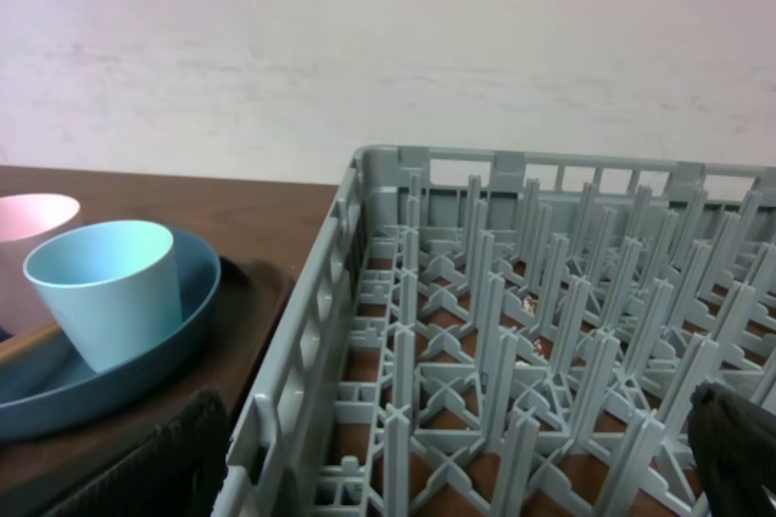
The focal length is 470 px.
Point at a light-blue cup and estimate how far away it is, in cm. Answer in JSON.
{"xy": [86, 264], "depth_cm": 30.1}
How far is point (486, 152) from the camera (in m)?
0.320
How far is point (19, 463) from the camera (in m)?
0.255
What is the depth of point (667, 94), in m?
0.549
